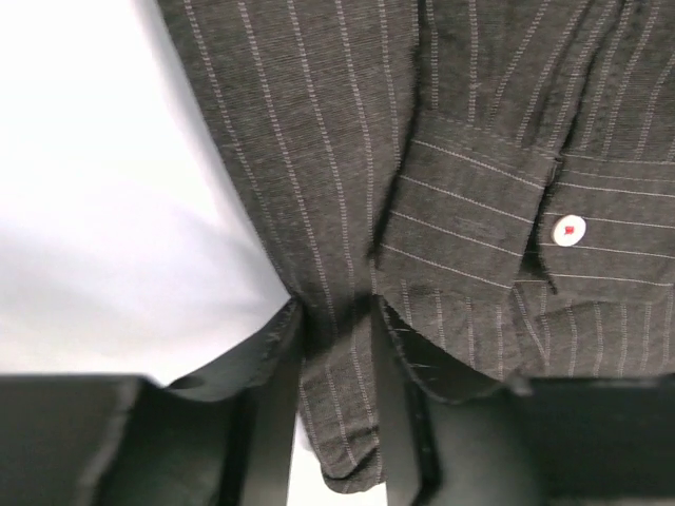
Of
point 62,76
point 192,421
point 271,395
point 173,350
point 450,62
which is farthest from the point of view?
point 173,350

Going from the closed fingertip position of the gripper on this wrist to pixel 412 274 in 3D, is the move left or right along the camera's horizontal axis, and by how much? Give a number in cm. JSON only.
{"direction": "right", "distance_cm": 2.9}

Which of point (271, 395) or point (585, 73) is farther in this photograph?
point (585, 73)

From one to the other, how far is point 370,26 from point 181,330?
11.5 centimetres

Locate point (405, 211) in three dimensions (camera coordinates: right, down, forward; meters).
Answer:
(0.023, -0.015, 0.141)

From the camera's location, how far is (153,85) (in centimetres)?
11.1

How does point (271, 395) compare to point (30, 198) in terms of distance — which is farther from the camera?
point (30, 198)

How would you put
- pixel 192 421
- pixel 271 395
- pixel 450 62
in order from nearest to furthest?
pixel 192 421, pixel 271 395, pixel 450 62

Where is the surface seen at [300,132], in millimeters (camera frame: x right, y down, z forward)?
(-11, -36, 120)

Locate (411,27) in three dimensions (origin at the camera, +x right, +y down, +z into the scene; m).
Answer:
(0.022, -0.067, 0.120)

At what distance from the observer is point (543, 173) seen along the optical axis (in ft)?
0.455

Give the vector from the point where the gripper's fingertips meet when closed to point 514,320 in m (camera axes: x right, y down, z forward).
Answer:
(0.072, 0.009, 0.012)

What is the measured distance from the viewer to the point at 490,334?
16.1cm

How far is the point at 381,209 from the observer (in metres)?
0.140

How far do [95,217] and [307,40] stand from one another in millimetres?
81

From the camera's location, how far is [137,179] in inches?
4.72

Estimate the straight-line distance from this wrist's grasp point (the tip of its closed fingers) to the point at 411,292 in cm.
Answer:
3.0

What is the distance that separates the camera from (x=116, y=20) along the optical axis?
10.2cm

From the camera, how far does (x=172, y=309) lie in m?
0.139

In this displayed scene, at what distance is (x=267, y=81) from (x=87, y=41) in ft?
0.150

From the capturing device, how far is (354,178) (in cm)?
13.1

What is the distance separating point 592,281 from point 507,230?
0.041 m

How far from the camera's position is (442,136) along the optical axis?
134mm

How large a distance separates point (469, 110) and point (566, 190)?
4.5cm

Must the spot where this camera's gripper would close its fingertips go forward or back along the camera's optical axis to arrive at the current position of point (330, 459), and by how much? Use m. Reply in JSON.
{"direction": "forward", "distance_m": 0.027}
